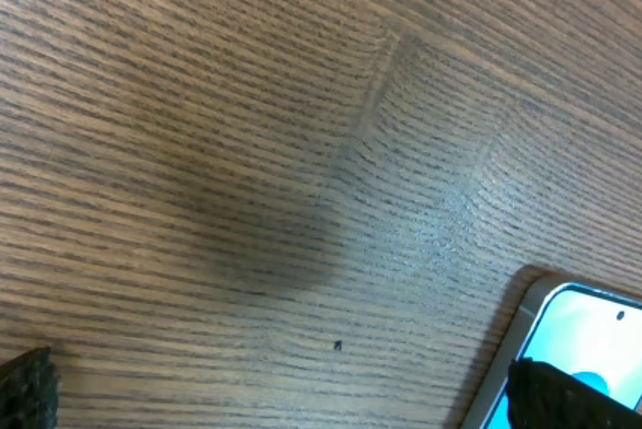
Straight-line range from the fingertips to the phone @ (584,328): 10.4 centimeters.
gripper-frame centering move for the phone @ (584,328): 8.9 centimeters right, then 2.5 centimeters down.
